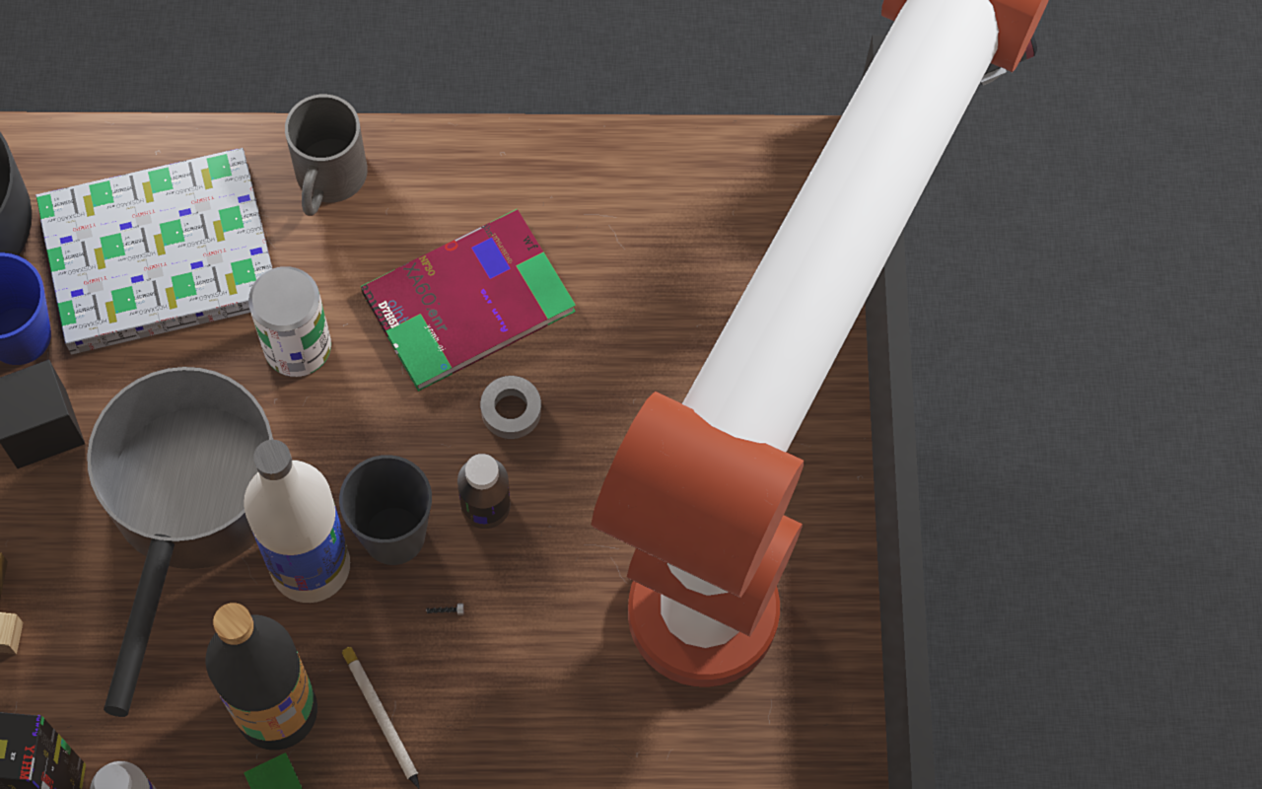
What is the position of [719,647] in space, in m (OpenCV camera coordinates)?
(0.081, 0.233, 2.140)

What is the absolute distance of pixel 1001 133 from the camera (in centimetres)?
333.6

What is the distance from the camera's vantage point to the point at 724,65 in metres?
3.365

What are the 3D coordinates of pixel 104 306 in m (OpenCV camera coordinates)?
(-0.512, -0.086, 2.255)

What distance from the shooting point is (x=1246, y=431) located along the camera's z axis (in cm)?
317.8

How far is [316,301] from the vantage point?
2.164 metres

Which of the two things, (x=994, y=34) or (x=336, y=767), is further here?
(x=336, y=767)

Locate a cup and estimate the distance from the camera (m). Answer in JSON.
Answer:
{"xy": [387, 507], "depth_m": 2.212}

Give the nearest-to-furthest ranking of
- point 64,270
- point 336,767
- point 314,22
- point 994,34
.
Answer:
point 994,34 → point 336,767 → point 64,270 → point 314,22

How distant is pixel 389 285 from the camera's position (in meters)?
2.284

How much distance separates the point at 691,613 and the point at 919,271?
4.293 ft

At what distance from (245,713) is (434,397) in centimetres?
40.1

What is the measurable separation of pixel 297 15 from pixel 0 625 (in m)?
1.462

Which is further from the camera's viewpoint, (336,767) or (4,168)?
(4,168)

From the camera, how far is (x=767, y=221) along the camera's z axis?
2338 millimetres

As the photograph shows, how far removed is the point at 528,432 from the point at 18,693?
53.5cm

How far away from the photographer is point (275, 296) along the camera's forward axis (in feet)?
7.095

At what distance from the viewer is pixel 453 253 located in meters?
2.298

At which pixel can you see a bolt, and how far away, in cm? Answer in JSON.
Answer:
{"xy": [448, 609], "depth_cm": 217.5}
